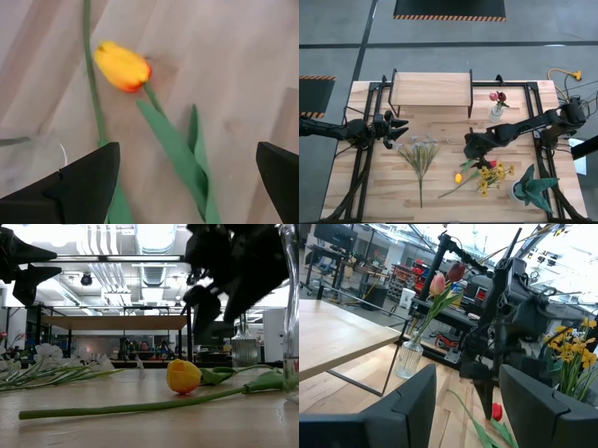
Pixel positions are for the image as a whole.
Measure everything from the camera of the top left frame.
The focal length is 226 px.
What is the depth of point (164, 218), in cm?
17.0
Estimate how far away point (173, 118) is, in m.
0.18
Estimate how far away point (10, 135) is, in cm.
19.5
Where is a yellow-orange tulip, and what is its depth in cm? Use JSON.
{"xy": [123, 67], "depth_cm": 17.4}
